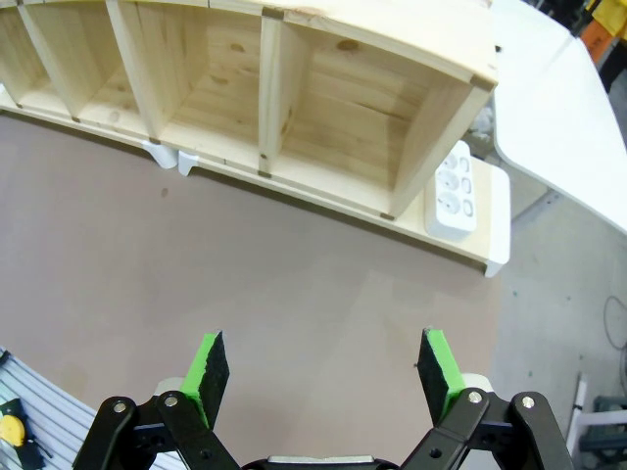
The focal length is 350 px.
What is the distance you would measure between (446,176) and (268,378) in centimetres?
39.8

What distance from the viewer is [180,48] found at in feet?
1.478

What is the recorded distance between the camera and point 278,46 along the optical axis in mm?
303

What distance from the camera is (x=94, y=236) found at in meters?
0.498

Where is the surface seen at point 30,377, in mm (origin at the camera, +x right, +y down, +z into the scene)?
(-441, 210, 399)

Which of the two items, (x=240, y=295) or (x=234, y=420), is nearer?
(x=234, y=420)

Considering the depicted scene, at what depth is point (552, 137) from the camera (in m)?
0.764

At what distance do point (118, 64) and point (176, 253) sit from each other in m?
0.400

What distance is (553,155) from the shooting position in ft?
2.412

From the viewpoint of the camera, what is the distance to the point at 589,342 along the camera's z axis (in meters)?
1.544

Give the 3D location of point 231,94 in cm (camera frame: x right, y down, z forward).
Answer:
(-13.8, -24.9, 55.2)

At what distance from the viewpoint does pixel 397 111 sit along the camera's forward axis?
21.78 inches

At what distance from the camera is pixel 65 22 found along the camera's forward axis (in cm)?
36.9

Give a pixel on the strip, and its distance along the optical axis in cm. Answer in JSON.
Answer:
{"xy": [453, 191], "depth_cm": 51.3}

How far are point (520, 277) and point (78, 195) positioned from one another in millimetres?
1858

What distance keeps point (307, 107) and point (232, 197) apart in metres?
0.193

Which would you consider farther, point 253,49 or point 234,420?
point 253,49

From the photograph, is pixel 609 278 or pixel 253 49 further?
pixel 609 278
